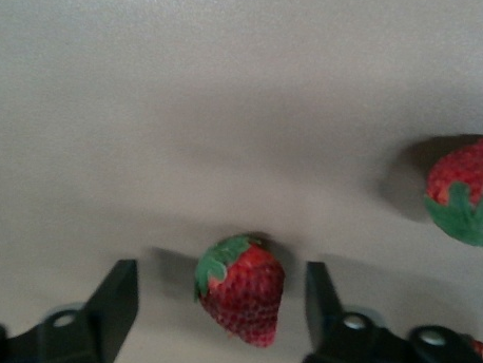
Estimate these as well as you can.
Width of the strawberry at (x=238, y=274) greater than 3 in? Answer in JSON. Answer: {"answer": false}
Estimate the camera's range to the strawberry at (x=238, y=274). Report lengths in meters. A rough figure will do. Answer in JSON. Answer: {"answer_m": 0.14}
